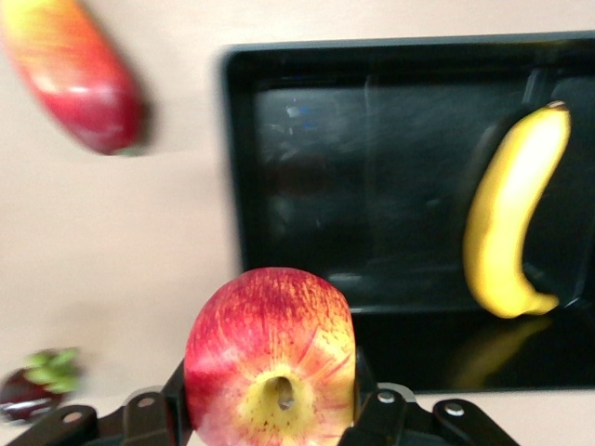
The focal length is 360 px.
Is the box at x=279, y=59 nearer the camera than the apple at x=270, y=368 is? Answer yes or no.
no
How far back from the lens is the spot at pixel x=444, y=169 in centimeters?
30.9 cm
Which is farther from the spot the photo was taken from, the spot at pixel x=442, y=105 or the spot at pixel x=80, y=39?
the spot at pixel x=442, y=105
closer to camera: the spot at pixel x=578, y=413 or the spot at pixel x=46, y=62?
the spot at pixel x=46, y=62
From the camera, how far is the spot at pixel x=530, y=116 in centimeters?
27.7 cm
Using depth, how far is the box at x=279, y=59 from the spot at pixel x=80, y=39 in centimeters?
13.8 cm
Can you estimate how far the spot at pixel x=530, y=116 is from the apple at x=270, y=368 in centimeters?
27.8 cm
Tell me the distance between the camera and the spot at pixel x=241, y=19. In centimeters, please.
27.3 cm
